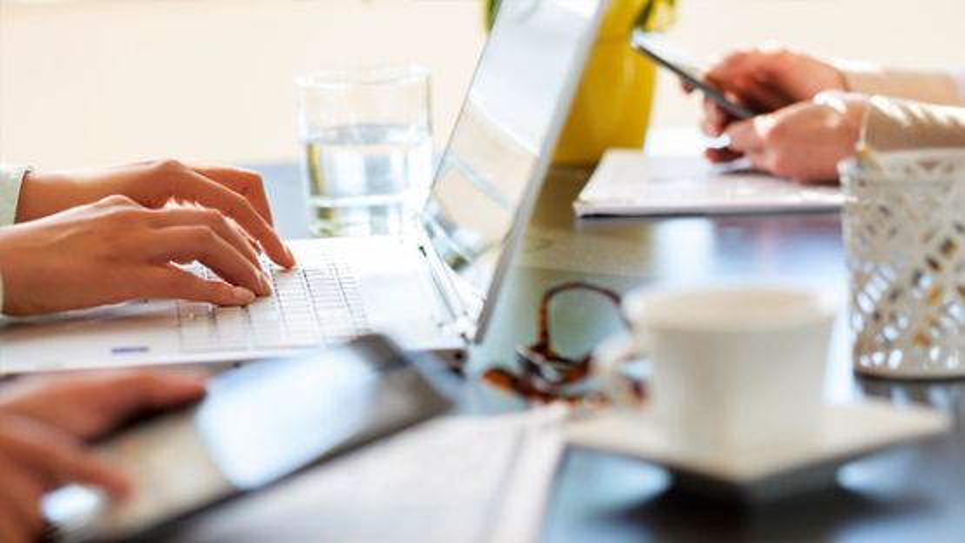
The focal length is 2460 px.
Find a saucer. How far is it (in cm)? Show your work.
Location: (769, 460)
Opposite edges: (571, 442), (950, 425)
Size in pixels = √((950 - 571)² + (442 - 425)²) = 379 px
True size ≈ 15.6 cm
Distance from the camera = focal length · true size / size in pixels = 2460 · 15.6 / 379 = 101.3 cm
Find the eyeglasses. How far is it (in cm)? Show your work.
Location: (553, 364)
Opposite edges: (520, 395), (619, 298)
Size in pixels = √((619 - 520)² + (395 - 298)²) = 139 px
True size ≈ 6.6 cm
Distance from the camera = focal length · true size / size in pixels = 2460 · 6.6 / 139 = 116.8 cm
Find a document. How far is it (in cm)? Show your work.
Location: (692, 188)
Opposite edges: (588, 185), (842, 195)
Size in pixels = √((842 - 588)² + (195 - 185)²) = 254 px
True size ≈ 17.6 cm
Distance from the camera = focal length · true size / size in pixels = 2460 · 17.6 / 254 = 170.5 cm
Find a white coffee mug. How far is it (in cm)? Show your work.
Location: (729, 362)
Opposite edges: (598, 352), (825, 371)
Size in pixels = √((825 - 598)² + (371 - 352)²) = 228 px
True size ≈ 9.2 cm
Distance from the camera = focal length · true size / size in pixels = 2460 · 9.2 / 228 = 99.3 cm
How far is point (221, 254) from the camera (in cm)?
135.3
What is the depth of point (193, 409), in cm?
104.0
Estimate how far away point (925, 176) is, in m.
1.142
